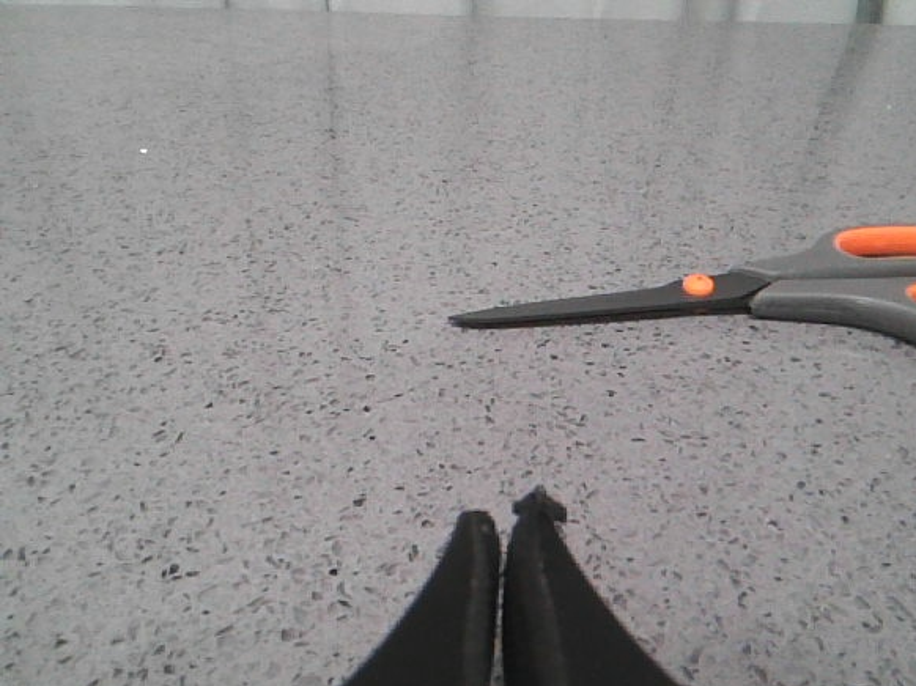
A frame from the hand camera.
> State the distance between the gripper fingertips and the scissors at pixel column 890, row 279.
~7.7 in.
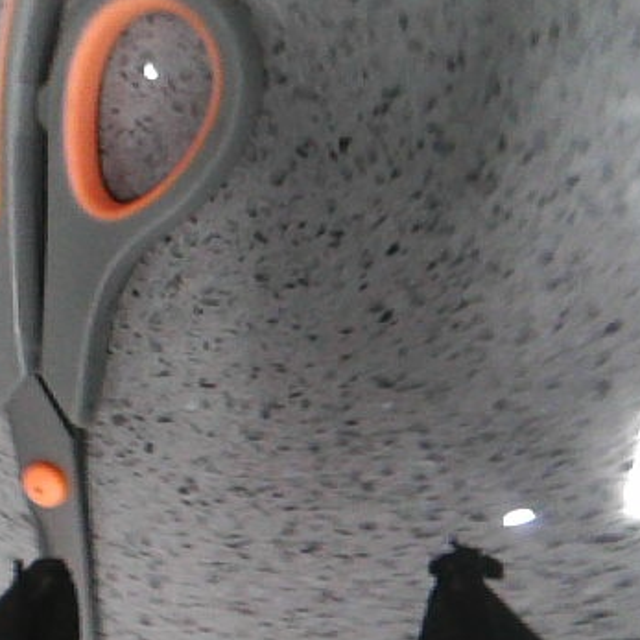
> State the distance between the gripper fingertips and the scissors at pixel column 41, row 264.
~4.0 in.
